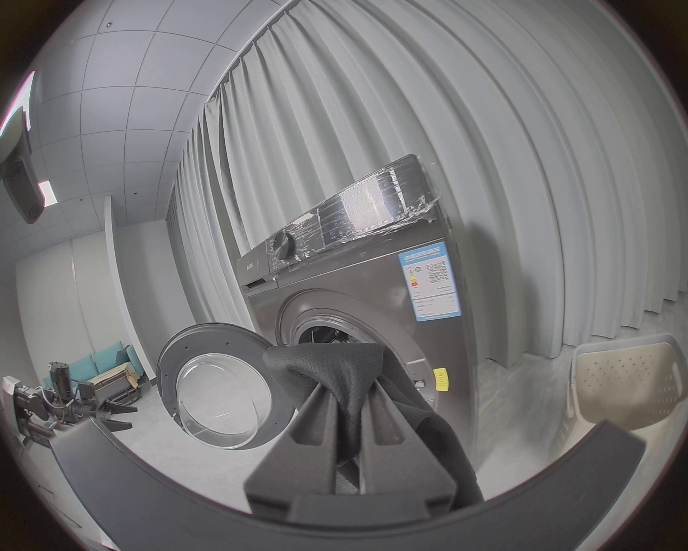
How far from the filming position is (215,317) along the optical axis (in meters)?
1.93

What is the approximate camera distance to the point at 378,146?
0.77 metres

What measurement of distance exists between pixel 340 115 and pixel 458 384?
1134mm

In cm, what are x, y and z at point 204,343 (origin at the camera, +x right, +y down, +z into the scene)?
(-39.9, 19.5, 43.2)

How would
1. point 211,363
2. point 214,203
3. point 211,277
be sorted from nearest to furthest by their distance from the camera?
point 211,363 → point 214,203 → point 211,277

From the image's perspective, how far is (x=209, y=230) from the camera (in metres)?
1.48

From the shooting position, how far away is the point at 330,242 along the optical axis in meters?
0.32

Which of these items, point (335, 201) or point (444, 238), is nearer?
point (444, 238)

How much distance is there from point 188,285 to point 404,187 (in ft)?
12.04

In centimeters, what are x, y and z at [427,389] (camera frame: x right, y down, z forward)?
(15.8, 21.9, 30.3)

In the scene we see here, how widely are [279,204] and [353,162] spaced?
1.747ft

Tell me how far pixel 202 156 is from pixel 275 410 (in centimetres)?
215.8

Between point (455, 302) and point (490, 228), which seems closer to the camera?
point (455, 302)

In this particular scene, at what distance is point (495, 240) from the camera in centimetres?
59.2

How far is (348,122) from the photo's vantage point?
2.448 feet

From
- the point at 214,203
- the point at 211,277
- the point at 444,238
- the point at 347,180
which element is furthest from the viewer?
the point at 211,277

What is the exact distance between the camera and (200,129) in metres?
1.33

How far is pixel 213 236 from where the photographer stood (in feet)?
4.65

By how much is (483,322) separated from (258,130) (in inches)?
70.76

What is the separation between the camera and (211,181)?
4.287 ft

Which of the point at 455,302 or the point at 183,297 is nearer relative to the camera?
the point at 455,302

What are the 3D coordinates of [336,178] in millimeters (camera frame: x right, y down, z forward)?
(-44, -493, 889)

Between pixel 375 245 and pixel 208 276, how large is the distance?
82.12 inches
